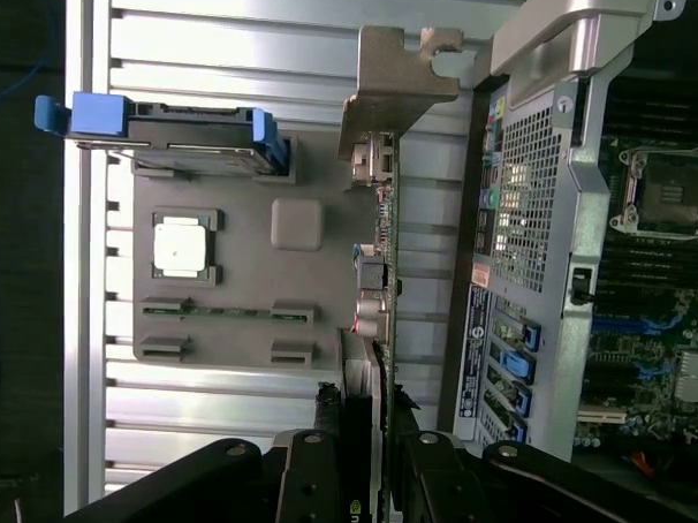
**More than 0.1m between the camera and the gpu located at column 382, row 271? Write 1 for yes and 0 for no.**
1

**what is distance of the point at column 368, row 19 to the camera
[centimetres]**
It's 38cm away.

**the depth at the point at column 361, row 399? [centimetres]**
13cm, roughly.

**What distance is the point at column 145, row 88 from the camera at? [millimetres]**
It's about 383mm away.

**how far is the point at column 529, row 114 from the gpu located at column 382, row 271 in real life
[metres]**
Around 0.21m, point to point.

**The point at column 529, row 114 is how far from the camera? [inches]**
Roughly 12in from the viewpoint.

